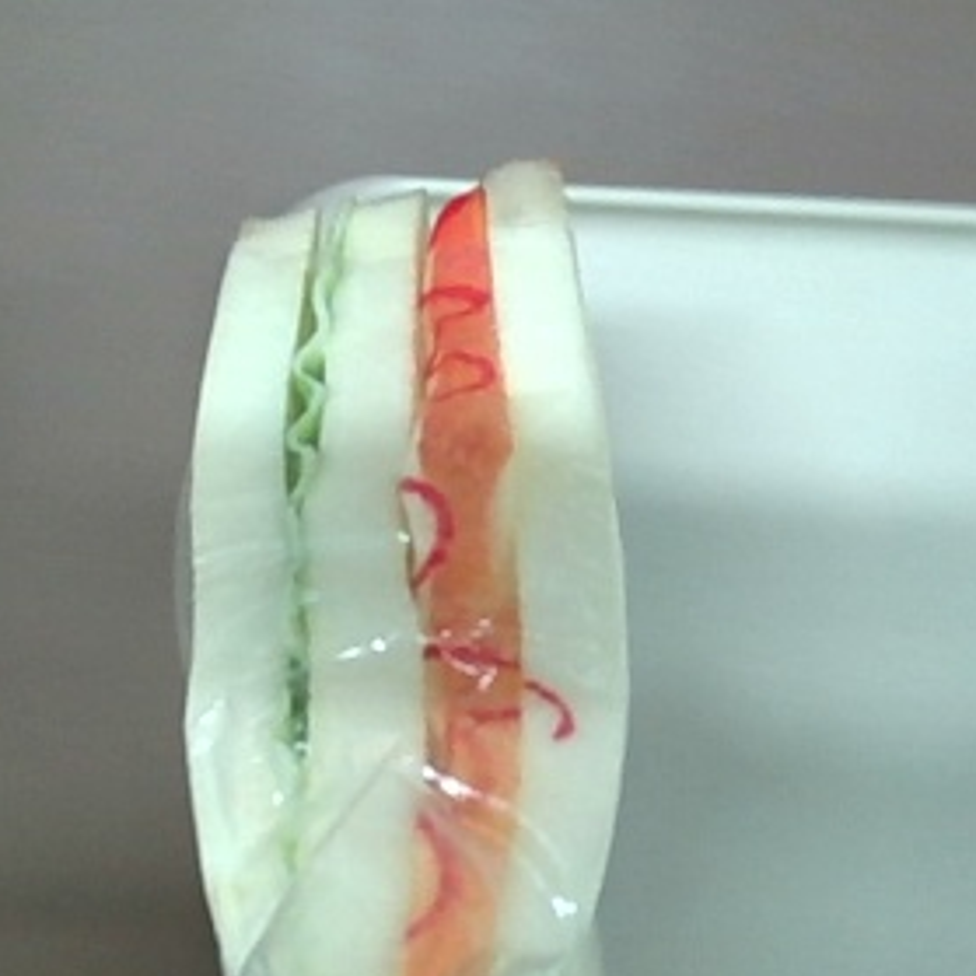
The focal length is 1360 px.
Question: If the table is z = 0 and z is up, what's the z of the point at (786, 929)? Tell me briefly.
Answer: It's 0.0 inches up.

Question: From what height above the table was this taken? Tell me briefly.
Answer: The camera is at 12.2 inches.

